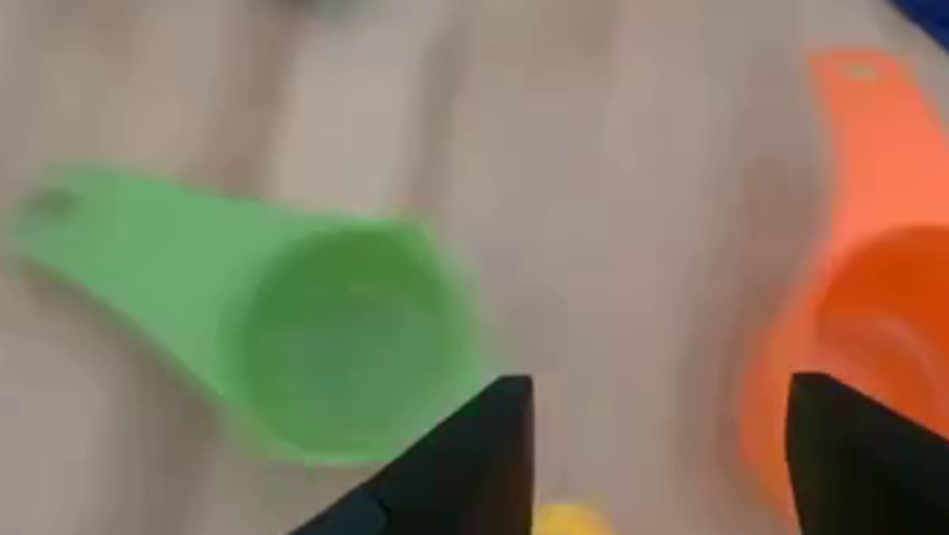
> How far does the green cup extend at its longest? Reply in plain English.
The longest visible dimension of the green cup is 9.7 cm.
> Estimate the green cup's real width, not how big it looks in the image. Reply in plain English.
The green cup has a width of 5.0 cm.
